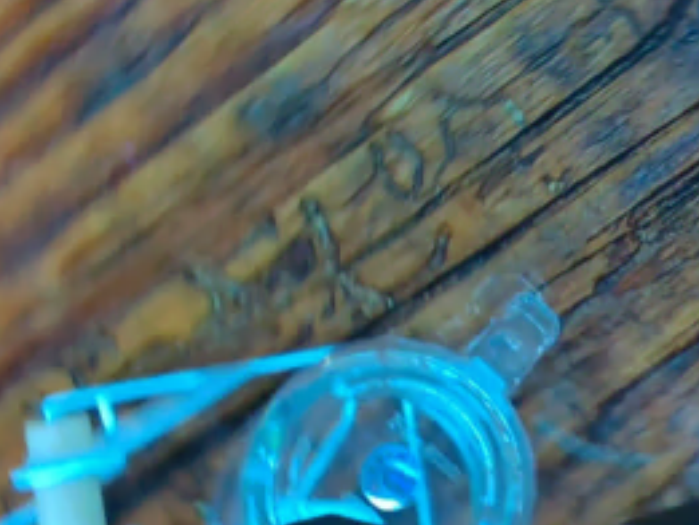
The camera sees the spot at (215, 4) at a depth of 470 mm.
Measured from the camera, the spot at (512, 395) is 461 mm away.
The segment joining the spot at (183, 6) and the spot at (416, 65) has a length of 91 mm.
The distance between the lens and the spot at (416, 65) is 460 mm.
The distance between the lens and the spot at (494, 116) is 457 mm.
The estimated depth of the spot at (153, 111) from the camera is 474 mm.
